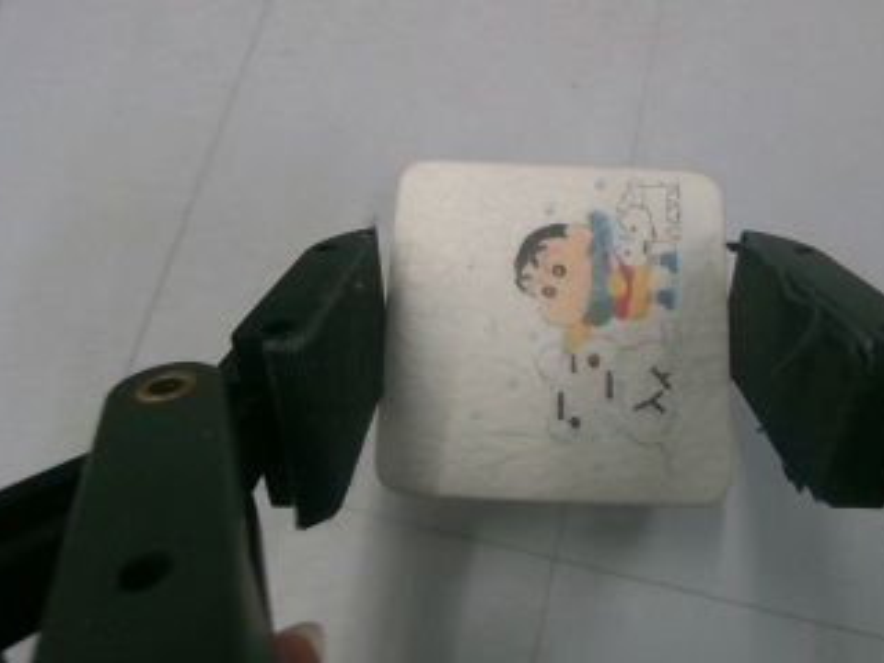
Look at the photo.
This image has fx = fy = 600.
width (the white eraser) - 0.055 m
